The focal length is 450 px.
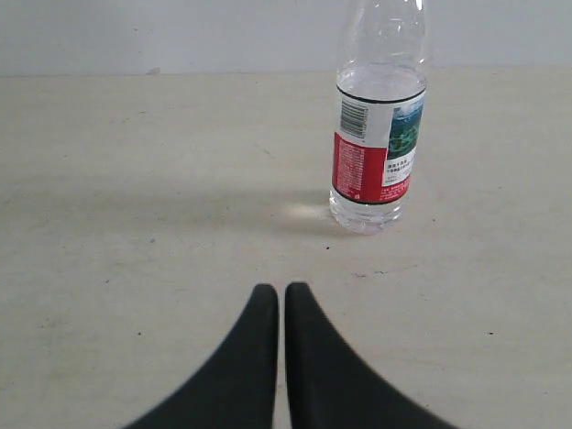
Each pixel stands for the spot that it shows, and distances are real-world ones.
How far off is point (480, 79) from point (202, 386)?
2.113 feet

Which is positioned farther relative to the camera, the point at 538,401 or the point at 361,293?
the point at 361,293

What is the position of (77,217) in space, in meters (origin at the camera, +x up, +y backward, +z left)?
(-0.003, -0.416, 0.191)

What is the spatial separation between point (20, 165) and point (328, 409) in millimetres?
518

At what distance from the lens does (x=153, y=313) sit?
0.332 m

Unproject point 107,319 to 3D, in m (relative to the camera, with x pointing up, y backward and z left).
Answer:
(-0.075, -0.329, 0.128)

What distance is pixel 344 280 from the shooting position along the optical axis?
0.348 m

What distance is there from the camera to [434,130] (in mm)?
516

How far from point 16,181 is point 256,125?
0.859 feet

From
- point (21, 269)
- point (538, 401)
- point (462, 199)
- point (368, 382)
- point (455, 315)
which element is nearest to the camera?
point (368, 382)

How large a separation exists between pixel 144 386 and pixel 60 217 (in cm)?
20.3

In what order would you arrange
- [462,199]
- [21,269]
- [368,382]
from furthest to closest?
[462,199], [21,269], [368,382]

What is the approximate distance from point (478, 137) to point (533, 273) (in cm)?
20.2

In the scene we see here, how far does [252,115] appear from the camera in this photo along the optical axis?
556mm

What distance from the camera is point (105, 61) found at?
2.135 feet

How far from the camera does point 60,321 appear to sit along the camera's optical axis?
329 millimetres

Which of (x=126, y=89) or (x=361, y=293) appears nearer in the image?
(x=361, y=293)

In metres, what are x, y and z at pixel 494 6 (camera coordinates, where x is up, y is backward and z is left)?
(0.270, -0.582, -0.271)

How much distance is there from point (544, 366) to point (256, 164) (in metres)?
0.304

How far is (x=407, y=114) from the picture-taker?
30.9 centimetres

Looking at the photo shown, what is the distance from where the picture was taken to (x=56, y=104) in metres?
0.596

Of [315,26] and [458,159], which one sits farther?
[315,26]

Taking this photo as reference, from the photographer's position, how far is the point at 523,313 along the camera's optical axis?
32.2 cm
